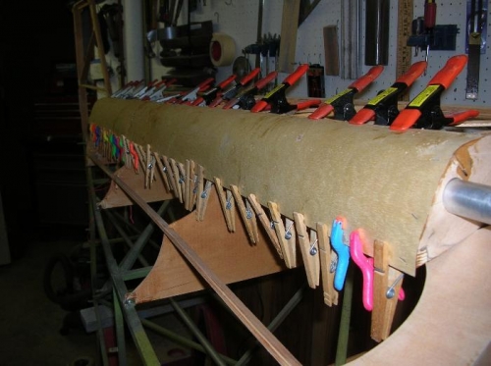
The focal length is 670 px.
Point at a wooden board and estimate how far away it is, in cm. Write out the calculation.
Pixel: (212, 253)
Edge pixels: (134, 290), (267, 239)
Apparent span = √((267 − 134)² + (290 − 239)²) = 142 px
Actual span ≈ 21.8 cm
Distance = focal length × actual span ÷ apparent span = 670 × 21.8 ÷ 142 = 102.9 cm
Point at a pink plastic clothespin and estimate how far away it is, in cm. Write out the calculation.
Pixel: (365, 270)
Edge pixels: (352, 232), (372, 308)
Apparent span = √((372 − 352)² + (308 − 232)²) = 79 px
Actual span ≈ 7.6 cm
Distance = focal length × actual span ÷ apparent span = 670 × 7.6 ÷ 79 = 64.5 cm
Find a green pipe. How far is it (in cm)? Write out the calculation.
Pixel: (345, 320)
Edge pixels: (340, 364), (351, 266)
Apparent span = √((351 − 340)² + (364 − 266)²) = 99 px
Actual span ≈ 14.1 cm
Distance = focal length × actual span ÷ apparent span = 670 × 14.1 ÷ 99 = 95.4 cm
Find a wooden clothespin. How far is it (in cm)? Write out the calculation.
Pixel: (384, 291)
Edge pixels: (381, 340), (385, 242)
Apparent span = √((385 − 381)² + (340 − 242)²) = 98 px
Actual span ≈ 9.3 cm
Distance = focal length × actual span ÷ apparent span = 670 × 9.3 ÷ 98 = 63.6 cm
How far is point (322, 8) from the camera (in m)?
1.33
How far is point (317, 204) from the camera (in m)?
0.69
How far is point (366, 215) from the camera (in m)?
0.63
